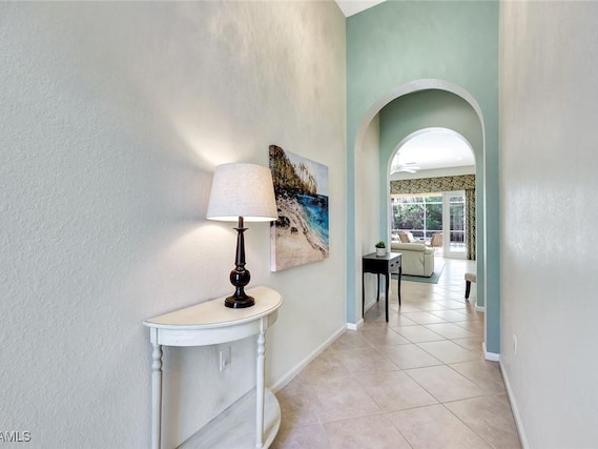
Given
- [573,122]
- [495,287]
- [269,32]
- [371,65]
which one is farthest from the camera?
[371,65]

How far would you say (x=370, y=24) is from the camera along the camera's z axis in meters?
3.11

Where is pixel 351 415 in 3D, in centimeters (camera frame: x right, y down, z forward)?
(33, 121, 179)

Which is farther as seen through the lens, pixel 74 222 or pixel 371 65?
pixel 371 65

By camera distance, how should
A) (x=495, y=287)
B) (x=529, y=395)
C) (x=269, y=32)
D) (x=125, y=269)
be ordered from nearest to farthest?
(x=125, y=269), (x=529, y=395), (x=269, y=32), (x=495, y=287)

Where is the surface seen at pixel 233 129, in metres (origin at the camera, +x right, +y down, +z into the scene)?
(-0.39, -0.57, 1.69)

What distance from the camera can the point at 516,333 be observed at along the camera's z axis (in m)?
1.76

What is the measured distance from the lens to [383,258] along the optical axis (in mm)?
3622

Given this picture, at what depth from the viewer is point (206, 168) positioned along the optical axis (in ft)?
4.95

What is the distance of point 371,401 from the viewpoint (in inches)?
76.4

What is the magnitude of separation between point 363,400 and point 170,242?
1662mm

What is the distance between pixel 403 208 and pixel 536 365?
395 inches

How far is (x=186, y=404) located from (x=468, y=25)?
3.69 m

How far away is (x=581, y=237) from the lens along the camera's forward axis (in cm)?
86

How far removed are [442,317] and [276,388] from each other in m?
2.59

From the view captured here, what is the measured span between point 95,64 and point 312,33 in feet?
6.96

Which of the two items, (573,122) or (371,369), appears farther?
(371,369)

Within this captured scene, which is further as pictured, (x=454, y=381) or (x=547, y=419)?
(x=454, y=381)

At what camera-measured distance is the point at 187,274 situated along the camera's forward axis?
140 cm

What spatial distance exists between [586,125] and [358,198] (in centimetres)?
247

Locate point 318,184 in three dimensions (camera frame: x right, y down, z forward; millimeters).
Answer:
(177, -361, 2560)

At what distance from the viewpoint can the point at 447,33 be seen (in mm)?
2740

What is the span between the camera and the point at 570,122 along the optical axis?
939 millimetres
